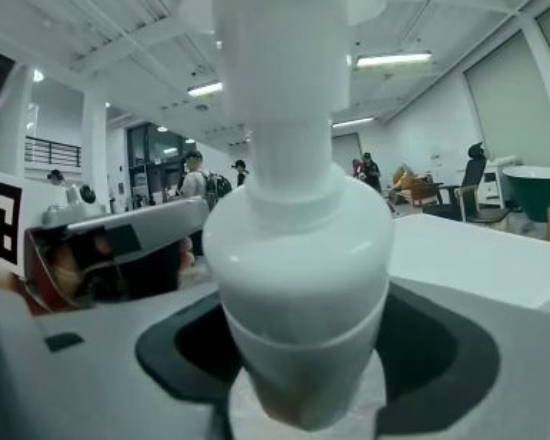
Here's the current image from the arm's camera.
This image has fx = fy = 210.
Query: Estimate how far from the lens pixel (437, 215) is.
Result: 194.9 cm
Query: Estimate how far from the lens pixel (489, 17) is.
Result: 125.6 cm
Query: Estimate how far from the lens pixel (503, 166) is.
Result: 208.0 cm
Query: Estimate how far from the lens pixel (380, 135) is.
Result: 497.0 cm
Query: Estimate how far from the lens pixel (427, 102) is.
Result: 368.2 cm
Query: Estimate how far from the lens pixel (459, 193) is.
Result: 153.7 cm
